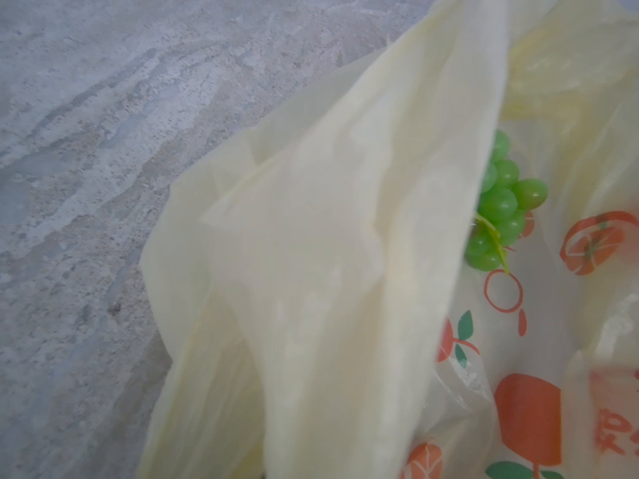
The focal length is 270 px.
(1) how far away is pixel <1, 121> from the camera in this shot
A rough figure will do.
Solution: Looking through the camera, pixel <1, 121> is about 13 centimetres away.
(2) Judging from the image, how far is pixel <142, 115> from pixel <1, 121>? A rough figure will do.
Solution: The actual distance between pixel <142, 115> and pixel <1, 121> is close to 6 centimetres.
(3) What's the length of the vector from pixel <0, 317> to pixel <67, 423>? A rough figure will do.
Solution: Between pixel <0, 317> and pixel <67, 423>, the distance is 5 centimetres.
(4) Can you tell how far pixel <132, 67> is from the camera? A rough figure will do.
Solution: The distance between the lens and pixel <132, 67> is 17 centimetres.
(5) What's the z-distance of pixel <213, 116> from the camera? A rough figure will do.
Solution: The image puts pixel <213, 116> at a depth of 17 centimetres.
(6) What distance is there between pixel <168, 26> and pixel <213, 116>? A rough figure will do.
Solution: As the crow flies, pixel <168, 26> to pixel <213, 116> is 8 centimetres.
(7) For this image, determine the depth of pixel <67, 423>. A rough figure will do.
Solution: As far as I can tell, pixel <67, 423> is 10 centimetres from the camera.
